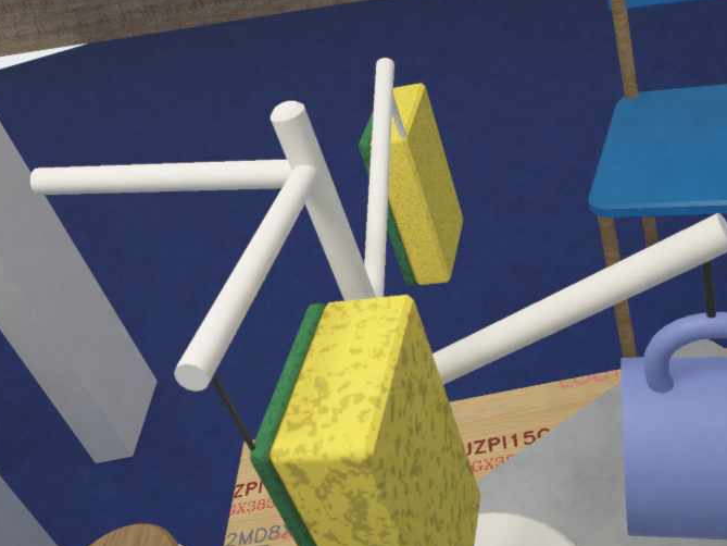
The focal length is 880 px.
Q: What's the depth to the spot at x=393, y=258? Use cm.
A: 245.5 centimeters
Q: What's the depth to the mug at x=723, y=436? Use cm.
A: 34.0 centimeters
Q: What's the depth to the sponge at x=368, y=451? Use cm.
A: 24.5 centimeters
Q: What's the depth to the spot at x=386, y=282? Use cm.
A: 237.7 centimeters
Q: What's the depth to the spot at x=428, y=222? Use cm.
A: 47.6 centimeters
Q: What's the depth to the spot at x=377, y=264? Use cm.
A: 37.8 centimeters
